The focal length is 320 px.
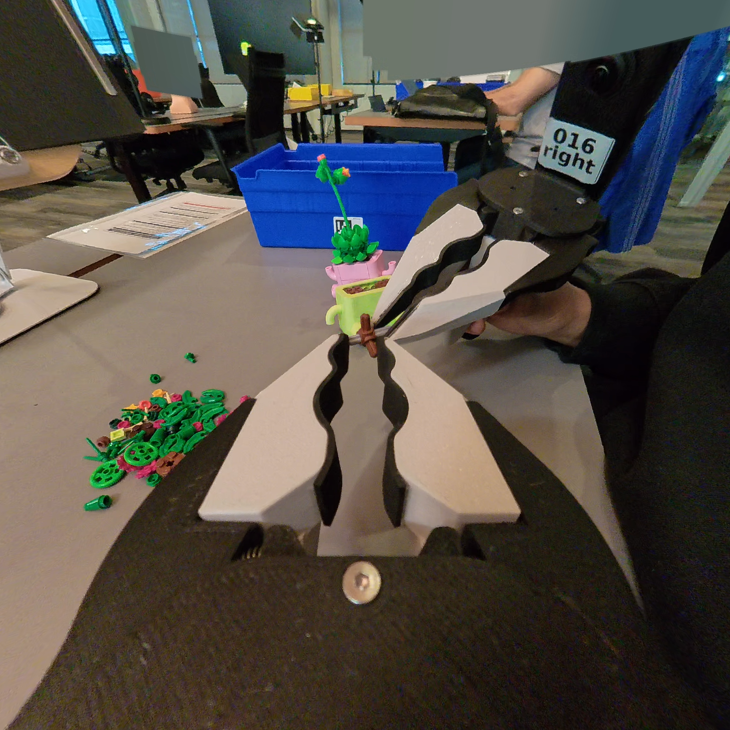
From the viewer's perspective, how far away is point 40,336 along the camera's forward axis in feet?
1.04

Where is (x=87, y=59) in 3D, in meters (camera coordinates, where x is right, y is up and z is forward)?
(-0.275, 0.303, 0.318)

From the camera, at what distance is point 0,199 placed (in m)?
3.15

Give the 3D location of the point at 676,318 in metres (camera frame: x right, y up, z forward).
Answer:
(0.207, 0.031, 0.210)

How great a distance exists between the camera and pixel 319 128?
487.7cm

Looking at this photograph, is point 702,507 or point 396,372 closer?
point 396,372

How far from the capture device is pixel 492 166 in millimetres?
1362

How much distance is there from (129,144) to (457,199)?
2.63 meters

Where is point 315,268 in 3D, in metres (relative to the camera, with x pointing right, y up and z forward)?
(-0.065, 0.129, 0.422)

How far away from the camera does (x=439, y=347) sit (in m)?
0.30

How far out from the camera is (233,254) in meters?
0.46

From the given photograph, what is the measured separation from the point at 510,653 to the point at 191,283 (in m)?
0.44

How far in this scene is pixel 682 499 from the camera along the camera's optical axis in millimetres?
151

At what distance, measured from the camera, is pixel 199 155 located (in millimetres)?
2338

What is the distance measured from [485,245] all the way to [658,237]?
3.08 m

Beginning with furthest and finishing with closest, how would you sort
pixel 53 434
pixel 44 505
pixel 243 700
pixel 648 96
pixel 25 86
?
1. pixel 25 86
2. pixel 53 434
3. pixel 44 505
4. pixel 648 96
5. pixel 243 700

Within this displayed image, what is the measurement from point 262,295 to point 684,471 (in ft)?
1.23

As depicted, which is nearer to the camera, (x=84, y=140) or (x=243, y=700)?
(x=243, y=700)

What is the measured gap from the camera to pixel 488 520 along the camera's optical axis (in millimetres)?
63

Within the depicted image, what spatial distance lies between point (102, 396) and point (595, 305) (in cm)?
40.0

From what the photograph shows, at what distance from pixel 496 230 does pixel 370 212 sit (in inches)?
10.36

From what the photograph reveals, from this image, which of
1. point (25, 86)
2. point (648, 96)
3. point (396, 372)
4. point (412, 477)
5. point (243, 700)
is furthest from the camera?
point (25, 86)
